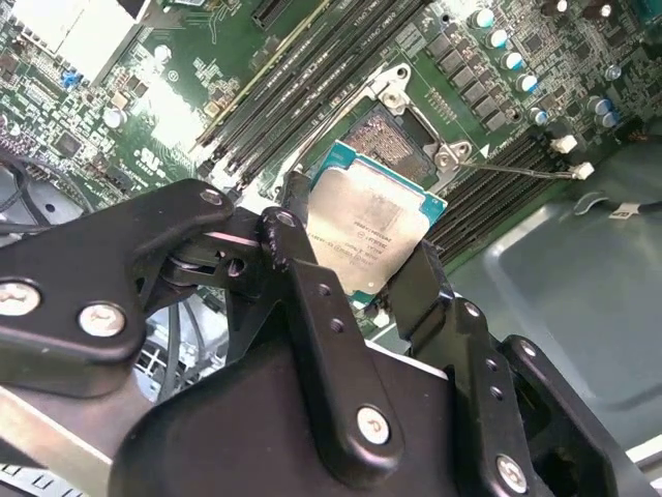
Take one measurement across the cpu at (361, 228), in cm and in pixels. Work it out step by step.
Physical size: about 4.2 cm
Edge pixels: (309, 195), (407, 257)
Apparent size = sqrt((407 - 309)^2 + (257 - 195)^2) = 116 px
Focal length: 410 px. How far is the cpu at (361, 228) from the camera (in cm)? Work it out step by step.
Depth = focal length * physical size / apparent size = 410 * 4.2 / 116 = 14.8 cm
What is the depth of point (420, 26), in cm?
20.7
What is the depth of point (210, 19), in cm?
20.4
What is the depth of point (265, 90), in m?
0.219
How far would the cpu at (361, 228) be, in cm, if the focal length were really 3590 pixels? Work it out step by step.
Depth = focal length * physical size / apparent size = 3590 * 4.2 / 116 = 130.0 cm
